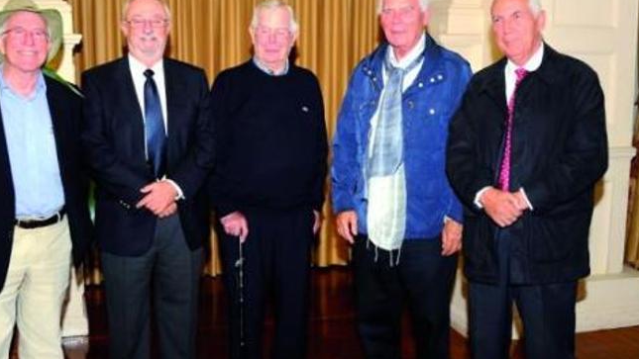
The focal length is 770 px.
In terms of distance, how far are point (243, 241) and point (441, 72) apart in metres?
0.96

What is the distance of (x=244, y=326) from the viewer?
294cm

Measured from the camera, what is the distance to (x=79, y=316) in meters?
3.86

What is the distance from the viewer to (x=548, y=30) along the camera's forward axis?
12.3ft

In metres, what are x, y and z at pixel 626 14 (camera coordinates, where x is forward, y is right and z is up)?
(3.89, 1.53, 0.82)

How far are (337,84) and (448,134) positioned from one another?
2.63 metres

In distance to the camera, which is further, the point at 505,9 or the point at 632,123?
the point at 632,123

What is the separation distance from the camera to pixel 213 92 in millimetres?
2899

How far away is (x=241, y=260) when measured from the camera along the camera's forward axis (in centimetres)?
291

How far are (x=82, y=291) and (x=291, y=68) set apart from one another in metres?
1.73

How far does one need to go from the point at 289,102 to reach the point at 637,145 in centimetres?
241

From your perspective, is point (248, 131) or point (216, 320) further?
point (216, 320)

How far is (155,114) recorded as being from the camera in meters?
2.60

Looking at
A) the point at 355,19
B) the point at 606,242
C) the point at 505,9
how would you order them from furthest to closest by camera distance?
the point at 355,19 > the point at 606,242 > the point at 505,9

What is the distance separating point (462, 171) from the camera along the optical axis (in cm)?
252

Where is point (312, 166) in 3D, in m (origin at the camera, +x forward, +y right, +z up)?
(2.92, -0.03, 0.05)

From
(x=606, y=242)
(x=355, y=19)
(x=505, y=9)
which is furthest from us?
(x=355, y=19)

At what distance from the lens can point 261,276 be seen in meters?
2.93

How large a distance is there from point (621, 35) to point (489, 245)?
1915 mm

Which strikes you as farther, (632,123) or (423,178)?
(632,123)

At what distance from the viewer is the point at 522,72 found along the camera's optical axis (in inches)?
96.9

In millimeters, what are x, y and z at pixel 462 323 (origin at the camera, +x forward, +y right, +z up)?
(3946, 729, -741)

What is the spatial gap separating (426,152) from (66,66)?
181cm
